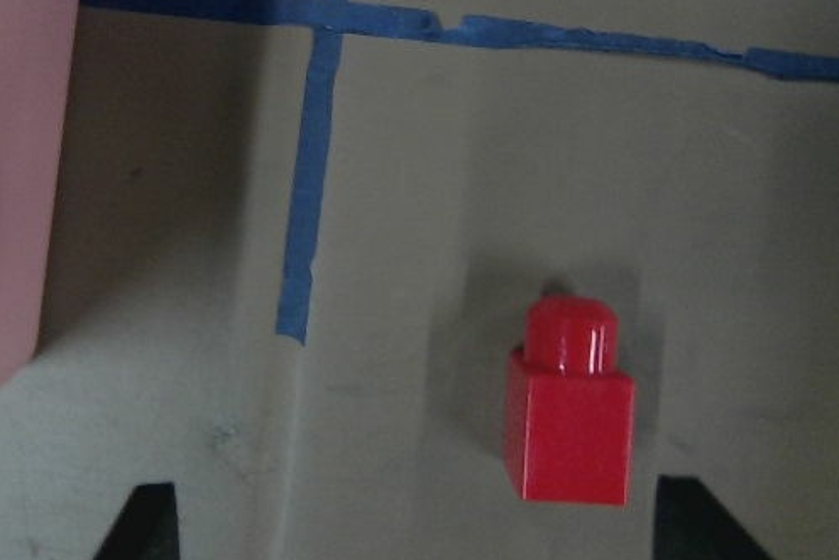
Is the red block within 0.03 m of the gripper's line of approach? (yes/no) No.
